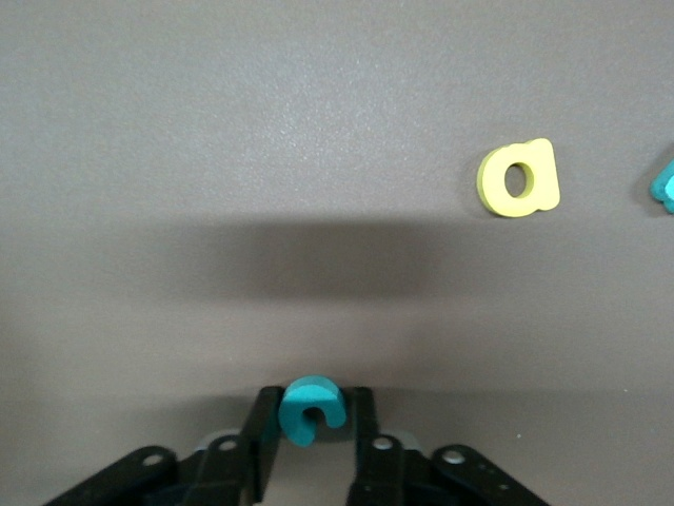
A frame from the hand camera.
From the camera's point of view, which is nearer: the spot at (194, 393) or the spot at (417, 485)?
Answer:
spot at (417, 485)
